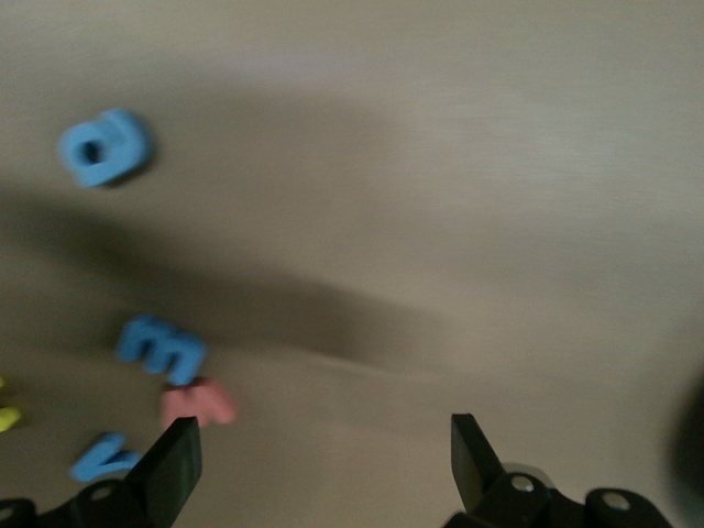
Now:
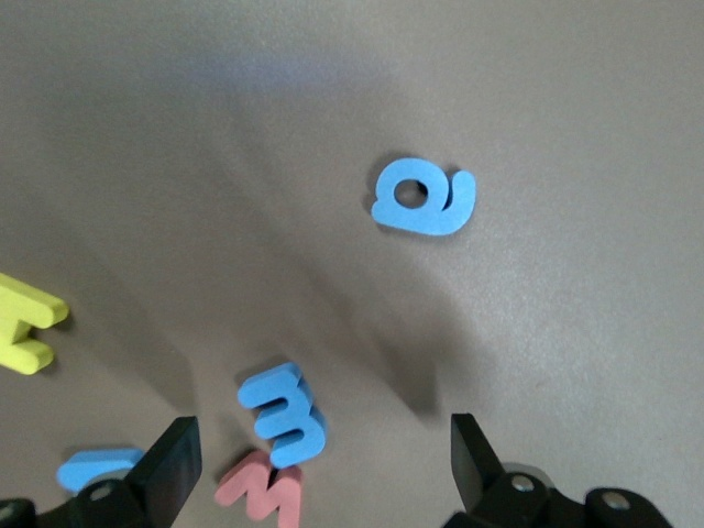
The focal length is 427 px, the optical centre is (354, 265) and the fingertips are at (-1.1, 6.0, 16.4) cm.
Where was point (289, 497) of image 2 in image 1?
[215, 401]
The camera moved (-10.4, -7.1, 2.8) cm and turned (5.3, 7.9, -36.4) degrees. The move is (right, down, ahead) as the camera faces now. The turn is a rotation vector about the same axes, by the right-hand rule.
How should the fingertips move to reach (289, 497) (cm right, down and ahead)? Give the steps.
Match in image 1: (215, 401)
Lens distortion: small
Without the rotation = (215, 401) rotated by (-5.3, -7.9, 36.4) degrees = (73, 314)
Shift in x = 73 - 289 = -216 px
Pixels from centre = 73 - 354 = -281 px
Depth = (focal length * move right - pixels from centre * move ahead) / shift = (427 * (-10.4) - (-281) * 2.8) / (-216) = (-4440.8 - (-786.8)) / (-216) = -3654 / (-216) = 16.9 cm
Right of the camera = (x - centre x) * depth / focal length = (289 - 354) * 16.9 / 427 = -2.6 cm
Down from the camera = (y - centre y) * depth / focal length = (497 - 265) * 16.9 / 427 = 9.2 cm
Offset = (right, down, depth) - fingertips = (-2.6, 9.2, 16.9) - (-1.1, 6.0, 16.4) = (-1.5, 3.2, 0.5) cm
Would closing now pinch that exact spot? no
